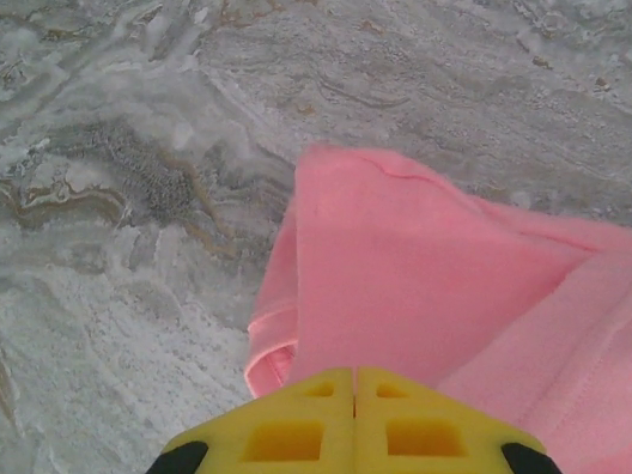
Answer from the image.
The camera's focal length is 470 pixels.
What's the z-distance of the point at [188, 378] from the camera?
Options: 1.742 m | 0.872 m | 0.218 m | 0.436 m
0.218 m
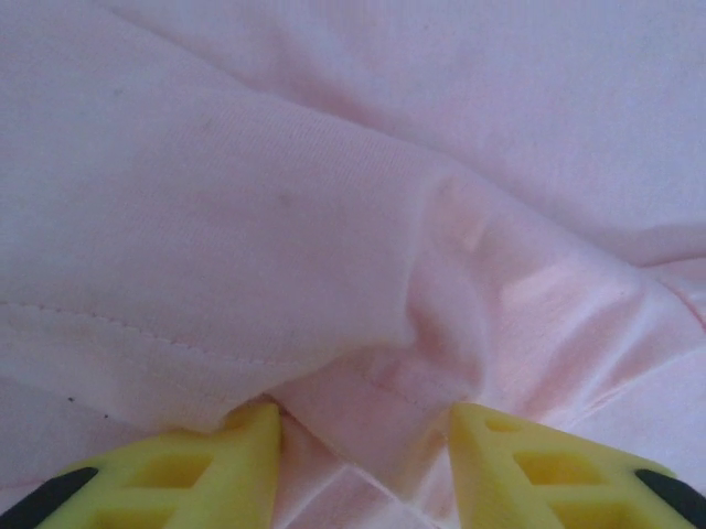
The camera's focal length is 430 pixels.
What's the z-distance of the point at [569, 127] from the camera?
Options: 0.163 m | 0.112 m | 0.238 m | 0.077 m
0.112 m
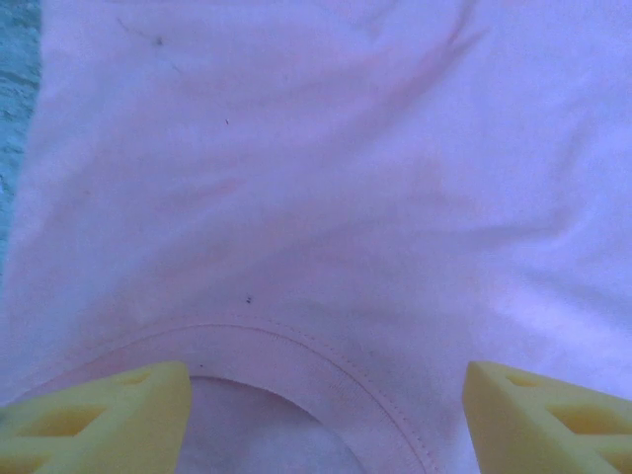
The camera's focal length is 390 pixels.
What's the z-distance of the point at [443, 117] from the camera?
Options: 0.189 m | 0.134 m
0.134 m
